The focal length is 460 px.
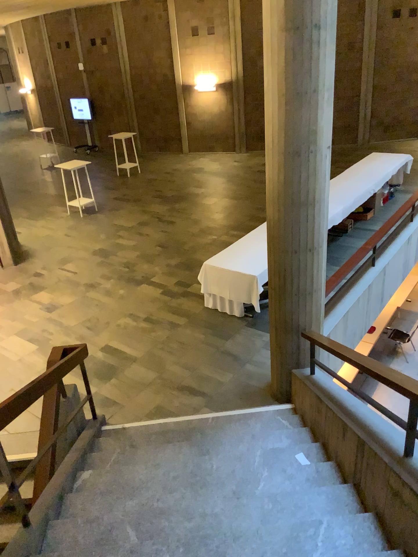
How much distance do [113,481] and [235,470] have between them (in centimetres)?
90

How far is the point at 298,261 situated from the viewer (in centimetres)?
408

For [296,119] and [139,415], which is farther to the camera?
[139,415]

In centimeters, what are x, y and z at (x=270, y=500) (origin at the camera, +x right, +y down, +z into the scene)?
(38, 141, 287)

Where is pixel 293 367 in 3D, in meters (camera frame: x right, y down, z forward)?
(0.84, 0.93, 4.53)

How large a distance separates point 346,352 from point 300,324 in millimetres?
1271

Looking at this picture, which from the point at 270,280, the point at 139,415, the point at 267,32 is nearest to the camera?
the point at 267,32

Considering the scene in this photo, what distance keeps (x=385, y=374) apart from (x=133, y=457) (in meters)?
2.23

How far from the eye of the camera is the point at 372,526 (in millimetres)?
2561

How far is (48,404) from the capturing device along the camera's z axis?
363 centimetres

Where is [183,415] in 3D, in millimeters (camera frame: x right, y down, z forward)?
(-255, 1450, 4699)

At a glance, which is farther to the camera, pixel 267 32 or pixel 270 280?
pixel 270 280

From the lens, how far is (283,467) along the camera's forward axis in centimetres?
330

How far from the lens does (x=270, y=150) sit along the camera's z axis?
12.1ft

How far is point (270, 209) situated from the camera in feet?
12.8

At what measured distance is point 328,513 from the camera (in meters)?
2.70

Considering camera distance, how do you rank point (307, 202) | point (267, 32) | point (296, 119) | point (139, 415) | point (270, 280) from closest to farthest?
1. point (267, 32)
2. point (296, 119)
3. point (307, 202)
4. point (270, 280)
5. point (139, 415)

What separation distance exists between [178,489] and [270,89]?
9.63 feet

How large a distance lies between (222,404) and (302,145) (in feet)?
9.01

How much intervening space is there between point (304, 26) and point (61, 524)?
12.1 feet

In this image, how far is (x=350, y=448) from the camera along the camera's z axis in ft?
9.54

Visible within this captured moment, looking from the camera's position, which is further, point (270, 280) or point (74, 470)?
point (270, 280)

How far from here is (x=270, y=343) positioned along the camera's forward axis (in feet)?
15.1
